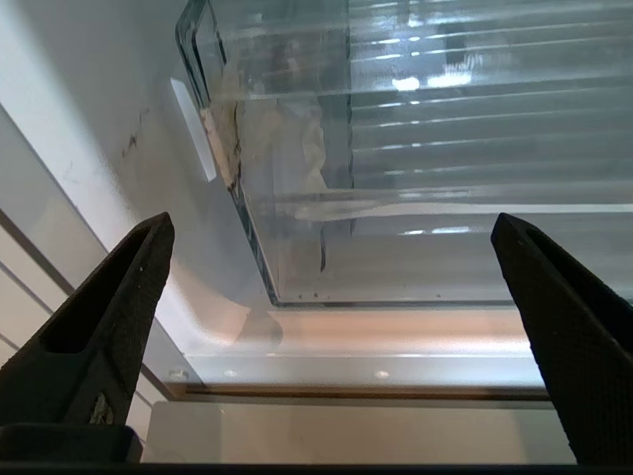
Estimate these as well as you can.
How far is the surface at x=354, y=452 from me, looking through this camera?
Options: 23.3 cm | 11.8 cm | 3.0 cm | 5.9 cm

23.3 cm

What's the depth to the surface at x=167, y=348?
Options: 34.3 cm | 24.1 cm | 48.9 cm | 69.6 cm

24.1 cm

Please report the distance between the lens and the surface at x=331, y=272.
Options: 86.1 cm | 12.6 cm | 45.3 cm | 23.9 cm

23.9 cm

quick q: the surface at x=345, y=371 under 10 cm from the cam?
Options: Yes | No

No

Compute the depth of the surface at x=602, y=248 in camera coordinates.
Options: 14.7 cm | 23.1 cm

23.1 cm

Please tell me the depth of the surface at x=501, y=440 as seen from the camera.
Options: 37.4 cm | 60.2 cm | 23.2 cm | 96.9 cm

23.2 cm

